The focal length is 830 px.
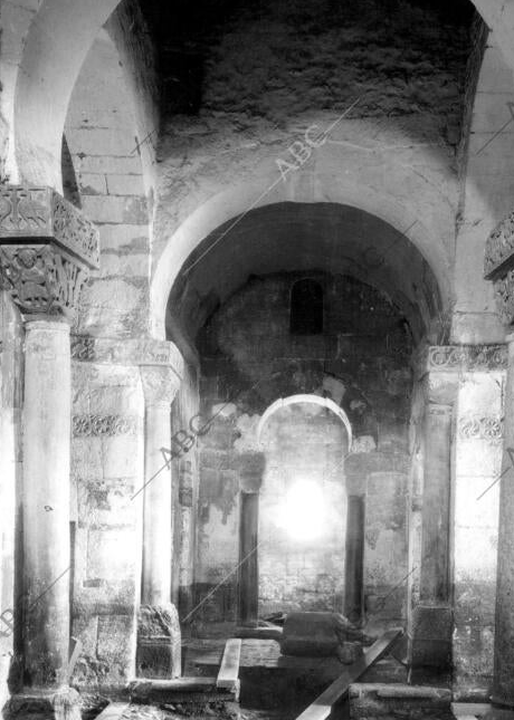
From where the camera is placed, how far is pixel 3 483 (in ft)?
13.2

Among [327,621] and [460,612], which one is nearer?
[460,612]

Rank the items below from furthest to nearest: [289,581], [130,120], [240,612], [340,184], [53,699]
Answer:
[289,581] → [240,612] → [340,184] → [130,120] → [53,699]

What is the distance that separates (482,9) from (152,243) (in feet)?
11.4

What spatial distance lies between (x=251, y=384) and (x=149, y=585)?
15.1ft

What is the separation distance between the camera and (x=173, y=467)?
10.8 m

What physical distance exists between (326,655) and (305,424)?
22.4ft

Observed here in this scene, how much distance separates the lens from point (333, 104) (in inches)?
267

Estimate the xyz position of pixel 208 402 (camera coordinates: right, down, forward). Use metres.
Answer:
(-0.69, 0.60, 11.82)

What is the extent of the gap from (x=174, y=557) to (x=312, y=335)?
3572 millimetres

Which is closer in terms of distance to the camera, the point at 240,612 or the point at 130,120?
the point at 130,120

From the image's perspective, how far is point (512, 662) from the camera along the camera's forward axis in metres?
4.12

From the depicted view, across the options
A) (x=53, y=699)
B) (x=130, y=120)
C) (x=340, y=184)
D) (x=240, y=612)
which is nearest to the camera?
(x=53, y=699)

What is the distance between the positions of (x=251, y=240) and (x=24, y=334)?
18.5 ft

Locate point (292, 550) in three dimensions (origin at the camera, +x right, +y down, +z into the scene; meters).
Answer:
(0.65, 3.51, 15.37)

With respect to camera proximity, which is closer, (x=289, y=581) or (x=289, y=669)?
(x=289, y=669)

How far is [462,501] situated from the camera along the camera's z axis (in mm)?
7240

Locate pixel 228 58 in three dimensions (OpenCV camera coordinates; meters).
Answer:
(-0.24, -2.50, 6.78)

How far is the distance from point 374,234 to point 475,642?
429 cm

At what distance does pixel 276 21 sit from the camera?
6.68 m

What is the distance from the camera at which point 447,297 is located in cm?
744

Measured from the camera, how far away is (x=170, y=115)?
696 centimetres

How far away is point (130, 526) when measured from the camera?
7231mm
